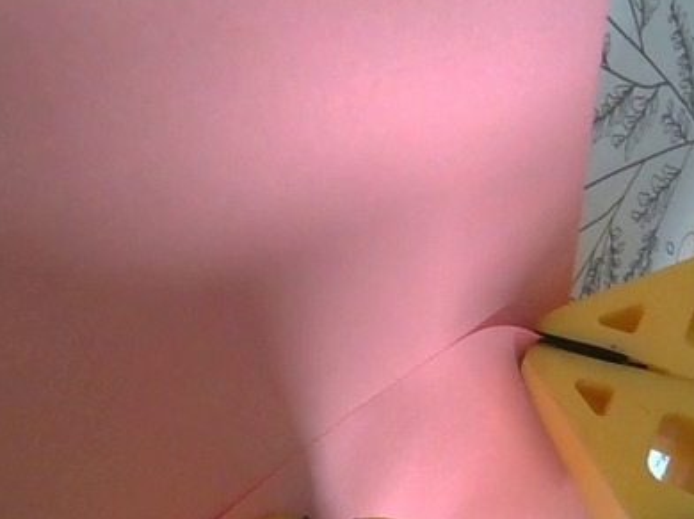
Question: depth from camera for the paper at 171,134
[centimetres] Answer in JSON.
Answer: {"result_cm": 6.5}

Question: Please verify whether the lens is less than 5 cm from the spot at 338,393. Answer in JSON.
Answer: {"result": false}

Question: Estimate depth: the spot at 518,100. [centimetres] Answer in JSON.
Answer: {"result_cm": 10.0}

Question: Guess how far the spot at 331,132 is from the lens. [centimetres] Answer in JSON.
Answer: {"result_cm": 7.8}

Question: how much further is the spot at 394,287 than the spot at 63,386 from the cam
[centimetres] Answer in JSON.
Answer: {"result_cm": 2.8}

Question: What distance is there between the spot at 566,127 and the paper at 171,134 (centimetres)? Answer in JSON.
Answer: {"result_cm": 6.9}

Question: Please tell me the depth of the spot at 362,468 as seen from the camera. [centimetres] Answer in JSON.
Answer: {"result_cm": 9.6}

Question: Along the viewing direction, how far away is the spot at 566,127 (centimetres)? Answer in JSON.
Answer: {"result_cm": 11.0}

